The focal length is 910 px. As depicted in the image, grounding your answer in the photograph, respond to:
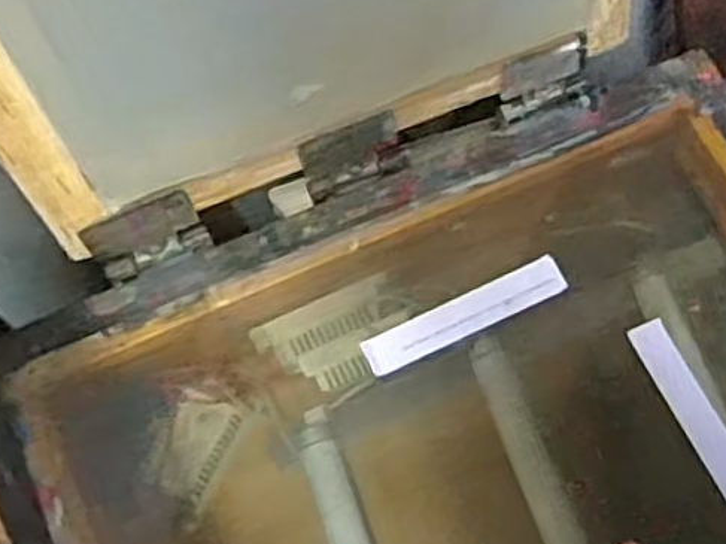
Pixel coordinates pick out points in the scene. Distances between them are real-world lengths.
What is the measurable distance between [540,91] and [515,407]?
208mm

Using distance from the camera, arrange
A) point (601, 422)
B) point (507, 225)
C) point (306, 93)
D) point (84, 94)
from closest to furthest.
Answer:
1. point (84, 94)
2. point (306, 93)
3. point (601, 422)
4. point (507, 225)

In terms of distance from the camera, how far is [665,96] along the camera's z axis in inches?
23.52

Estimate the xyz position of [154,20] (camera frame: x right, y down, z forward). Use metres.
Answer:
(-0.092, -0.114, 0.452)

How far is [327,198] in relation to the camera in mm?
582

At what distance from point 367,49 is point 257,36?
0.062 m

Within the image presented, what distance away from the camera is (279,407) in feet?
2.195

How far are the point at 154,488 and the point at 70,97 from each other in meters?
0.266

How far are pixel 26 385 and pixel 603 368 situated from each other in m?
0.365

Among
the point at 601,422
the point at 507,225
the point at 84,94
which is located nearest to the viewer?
the point at 84,94

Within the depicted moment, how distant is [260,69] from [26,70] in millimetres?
110

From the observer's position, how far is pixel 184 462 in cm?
62.2

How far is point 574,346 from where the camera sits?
2.099 ft

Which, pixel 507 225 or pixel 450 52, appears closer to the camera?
pixel 450 52

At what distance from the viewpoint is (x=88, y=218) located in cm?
52.0

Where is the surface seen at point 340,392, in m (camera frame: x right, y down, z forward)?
(-0.013, 0.082, 0.620)

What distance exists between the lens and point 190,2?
0.453m

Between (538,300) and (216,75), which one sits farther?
(538,300)

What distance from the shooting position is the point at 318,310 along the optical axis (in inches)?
25.59

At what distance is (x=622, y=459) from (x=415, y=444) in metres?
0.147

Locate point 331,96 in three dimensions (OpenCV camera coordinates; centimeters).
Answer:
(-1.4, -9.6, 52.2)

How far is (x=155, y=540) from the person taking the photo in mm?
602

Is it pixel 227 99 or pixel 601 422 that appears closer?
pixel 227 99
